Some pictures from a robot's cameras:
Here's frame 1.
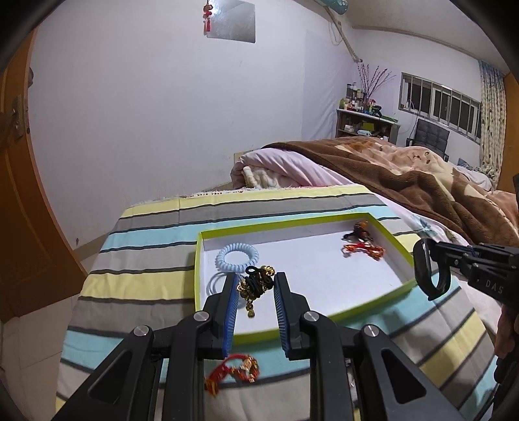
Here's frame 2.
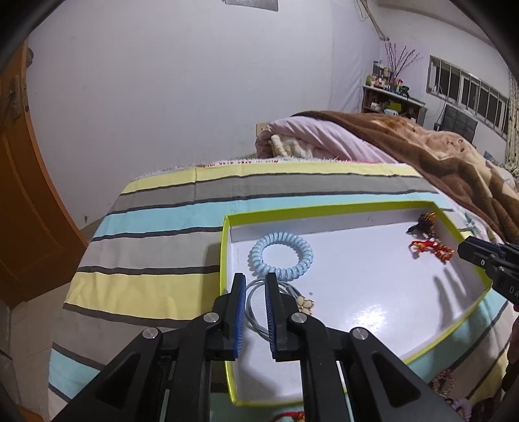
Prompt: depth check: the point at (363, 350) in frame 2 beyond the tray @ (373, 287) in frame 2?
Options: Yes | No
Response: No

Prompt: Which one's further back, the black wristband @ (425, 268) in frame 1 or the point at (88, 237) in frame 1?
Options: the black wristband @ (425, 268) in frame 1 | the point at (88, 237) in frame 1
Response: the point at (88, 237) in frame 1

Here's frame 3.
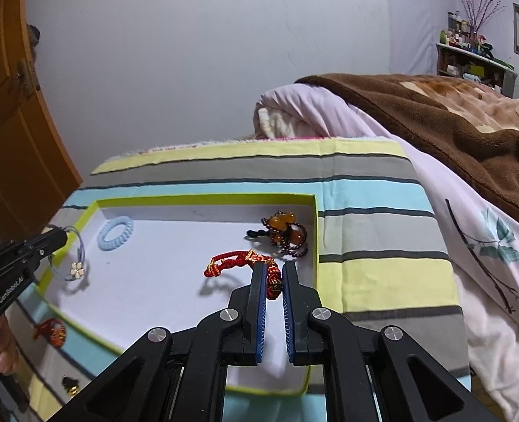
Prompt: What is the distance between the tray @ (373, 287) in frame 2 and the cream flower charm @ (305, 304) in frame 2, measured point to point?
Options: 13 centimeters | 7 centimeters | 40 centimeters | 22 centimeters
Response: 7 centimeters

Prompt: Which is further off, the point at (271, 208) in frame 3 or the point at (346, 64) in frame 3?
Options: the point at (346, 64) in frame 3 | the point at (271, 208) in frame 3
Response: the point at (346, 64) in frame 3

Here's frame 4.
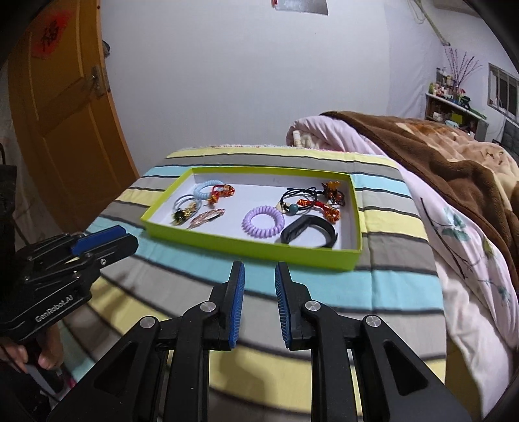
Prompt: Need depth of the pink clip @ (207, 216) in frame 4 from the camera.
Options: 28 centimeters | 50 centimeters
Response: 28 centimeters

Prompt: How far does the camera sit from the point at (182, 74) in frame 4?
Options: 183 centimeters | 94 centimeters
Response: 94 centimeters

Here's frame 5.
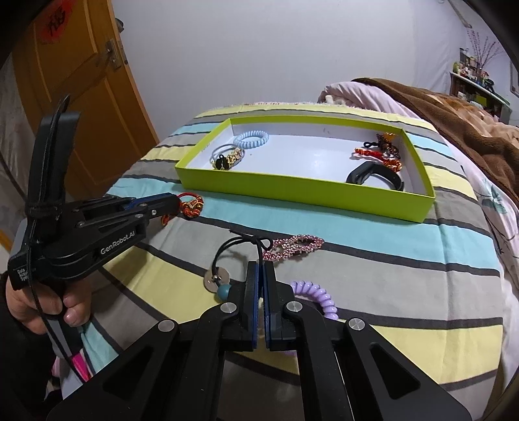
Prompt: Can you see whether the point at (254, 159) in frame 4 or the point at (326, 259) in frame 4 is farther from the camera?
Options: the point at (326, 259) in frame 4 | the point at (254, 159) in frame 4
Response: the point at (254, 159) in frame 4

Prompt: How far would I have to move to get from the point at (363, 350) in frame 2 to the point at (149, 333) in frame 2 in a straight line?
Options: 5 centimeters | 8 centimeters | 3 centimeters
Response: 8 centimeters

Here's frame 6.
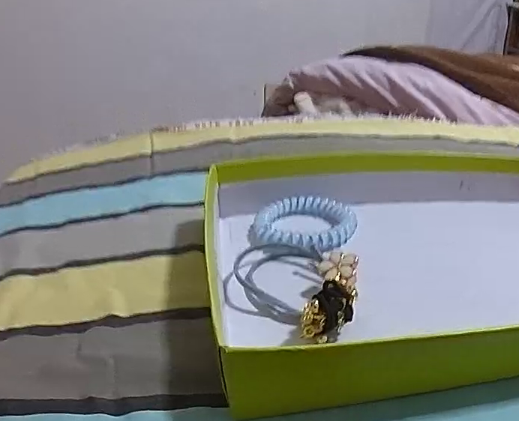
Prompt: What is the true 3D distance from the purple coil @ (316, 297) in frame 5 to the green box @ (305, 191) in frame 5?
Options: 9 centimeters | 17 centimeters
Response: 9 centimeters

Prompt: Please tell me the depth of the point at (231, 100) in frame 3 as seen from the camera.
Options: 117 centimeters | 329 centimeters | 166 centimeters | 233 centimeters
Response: 117 centimeters

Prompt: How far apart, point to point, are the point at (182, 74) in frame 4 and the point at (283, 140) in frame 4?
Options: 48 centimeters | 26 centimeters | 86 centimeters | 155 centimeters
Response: 86 centimeters

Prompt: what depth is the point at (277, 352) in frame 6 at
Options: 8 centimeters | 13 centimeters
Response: 13 centimeters

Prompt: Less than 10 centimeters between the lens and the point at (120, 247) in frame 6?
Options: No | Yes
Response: No

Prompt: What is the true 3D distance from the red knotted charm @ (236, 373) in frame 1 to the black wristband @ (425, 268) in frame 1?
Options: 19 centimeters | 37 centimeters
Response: 19 centimeters

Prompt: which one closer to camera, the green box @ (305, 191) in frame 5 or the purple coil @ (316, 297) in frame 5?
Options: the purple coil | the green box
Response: the purple coil

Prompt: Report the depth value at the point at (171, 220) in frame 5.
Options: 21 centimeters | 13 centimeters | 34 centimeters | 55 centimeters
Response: 21 centimeters

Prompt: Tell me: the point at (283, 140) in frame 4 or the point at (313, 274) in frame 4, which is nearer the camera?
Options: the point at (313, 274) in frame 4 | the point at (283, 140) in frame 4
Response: the point at (313, 274) in frame 4

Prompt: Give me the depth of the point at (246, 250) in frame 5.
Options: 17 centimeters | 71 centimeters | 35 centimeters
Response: 17 centimeters

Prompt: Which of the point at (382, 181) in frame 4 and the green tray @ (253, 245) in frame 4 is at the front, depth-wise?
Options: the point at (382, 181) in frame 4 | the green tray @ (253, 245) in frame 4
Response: the green tray @ (253, 245) in frame 4

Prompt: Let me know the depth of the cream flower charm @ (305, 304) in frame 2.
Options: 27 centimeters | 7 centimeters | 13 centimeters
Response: 13 centimeters

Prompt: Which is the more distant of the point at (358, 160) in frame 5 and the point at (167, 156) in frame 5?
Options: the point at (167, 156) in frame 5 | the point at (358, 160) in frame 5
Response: the point at (167, 156) in frame 5

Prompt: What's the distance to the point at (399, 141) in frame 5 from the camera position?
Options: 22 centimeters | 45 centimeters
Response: 22 centimeters

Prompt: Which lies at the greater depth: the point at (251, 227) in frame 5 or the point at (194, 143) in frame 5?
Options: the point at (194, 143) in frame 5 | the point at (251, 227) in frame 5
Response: the point at (194, 143) in frame 5

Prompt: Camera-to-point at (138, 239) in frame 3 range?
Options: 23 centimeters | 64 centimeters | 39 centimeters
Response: 23 centimeters

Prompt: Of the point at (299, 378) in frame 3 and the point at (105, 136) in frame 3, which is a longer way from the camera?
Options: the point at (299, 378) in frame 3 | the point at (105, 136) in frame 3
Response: the point at (105, 136) in frame 3

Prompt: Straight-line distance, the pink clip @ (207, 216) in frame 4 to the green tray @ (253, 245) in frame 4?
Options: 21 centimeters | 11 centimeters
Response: 11 centimeters

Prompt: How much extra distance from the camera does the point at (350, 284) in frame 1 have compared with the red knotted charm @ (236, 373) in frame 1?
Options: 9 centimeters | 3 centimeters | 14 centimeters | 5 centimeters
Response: 9 centimeters

